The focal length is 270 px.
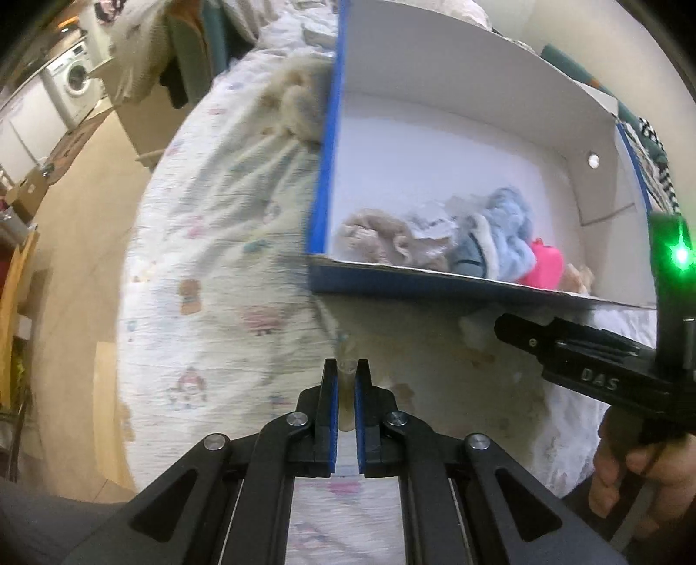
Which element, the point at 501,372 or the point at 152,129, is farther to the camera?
the point at 152,129

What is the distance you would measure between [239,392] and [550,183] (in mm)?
399

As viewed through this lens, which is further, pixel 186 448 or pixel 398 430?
pixel 186 448

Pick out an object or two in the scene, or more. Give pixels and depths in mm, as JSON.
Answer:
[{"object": "fluffy light-blue stuffed toy", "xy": [509, 226], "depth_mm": 183}]

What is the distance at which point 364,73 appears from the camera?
19.8 centimetres

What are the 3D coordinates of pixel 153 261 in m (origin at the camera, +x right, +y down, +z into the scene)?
(-0.171, -0.030, 0.192)

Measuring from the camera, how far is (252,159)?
0.772 ft

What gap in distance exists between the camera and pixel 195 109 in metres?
0.25

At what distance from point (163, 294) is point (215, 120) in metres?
0.21

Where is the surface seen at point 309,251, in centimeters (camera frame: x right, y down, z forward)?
(-1.2, -1.5, 9.0)

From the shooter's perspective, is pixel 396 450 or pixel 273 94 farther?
pixel 273 94

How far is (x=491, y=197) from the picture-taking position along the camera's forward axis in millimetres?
218

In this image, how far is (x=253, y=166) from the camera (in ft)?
0.77

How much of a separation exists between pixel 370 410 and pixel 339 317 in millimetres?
114

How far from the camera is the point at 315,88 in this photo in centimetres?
20.5

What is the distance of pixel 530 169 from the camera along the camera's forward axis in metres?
0.24

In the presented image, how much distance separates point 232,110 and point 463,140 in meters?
0.27

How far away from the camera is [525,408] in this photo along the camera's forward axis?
0.18m
